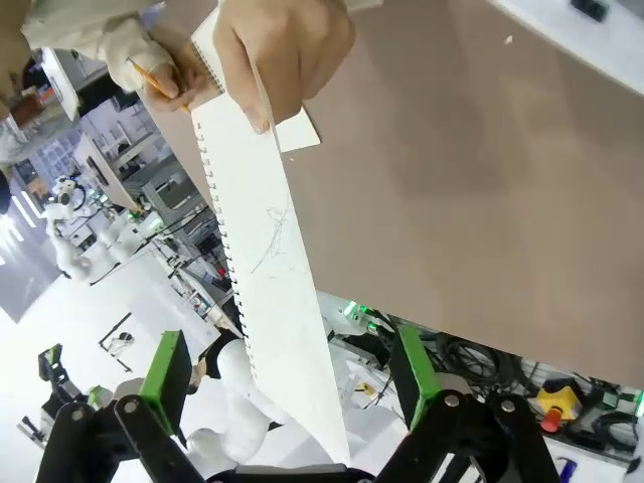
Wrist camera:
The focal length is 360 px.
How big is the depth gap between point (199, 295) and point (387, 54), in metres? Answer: 2.25 m
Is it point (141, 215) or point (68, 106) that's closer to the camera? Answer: Point (68, 106)
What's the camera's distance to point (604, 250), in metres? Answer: 0.24 m
